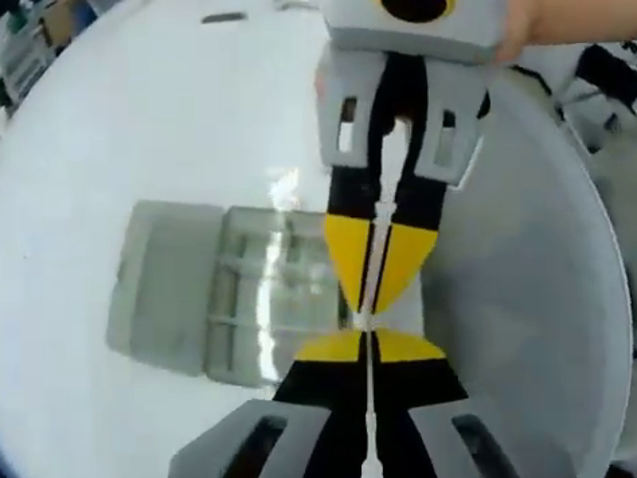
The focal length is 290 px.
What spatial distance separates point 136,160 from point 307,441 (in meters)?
0.422

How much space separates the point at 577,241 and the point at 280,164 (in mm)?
328

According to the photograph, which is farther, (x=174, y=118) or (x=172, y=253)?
(x=174, y=118)

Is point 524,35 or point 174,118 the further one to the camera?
point 174,118

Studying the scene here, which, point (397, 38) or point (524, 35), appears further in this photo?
point (524, 35)

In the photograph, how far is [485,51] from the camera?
79 millimetres

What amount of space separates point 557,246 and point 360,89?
0.216 meters

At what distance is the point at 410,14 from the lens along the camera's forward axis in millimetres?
70

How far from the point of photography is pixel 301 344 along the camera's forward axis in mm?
262

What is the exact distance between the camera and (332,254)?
0.133m

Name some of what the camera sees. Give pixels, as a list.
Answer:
- divider (375, 247)

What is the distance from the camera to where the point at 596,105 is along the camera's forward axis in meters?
0.985

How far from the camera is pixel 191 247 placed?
0.263 metres

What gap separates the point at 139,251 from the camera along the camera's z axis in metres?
0.263

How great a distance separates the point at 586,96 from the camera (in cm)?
94.3

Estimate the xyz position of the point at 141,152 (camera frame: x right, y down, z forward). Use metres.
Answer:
(-0.267, -0.116, 0.349)

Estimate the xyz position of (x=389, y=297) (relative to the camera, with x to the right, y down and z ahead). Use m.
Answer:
(0.033, 0.028, 0.130)

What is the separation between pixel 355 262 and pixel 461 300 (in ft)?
0.666
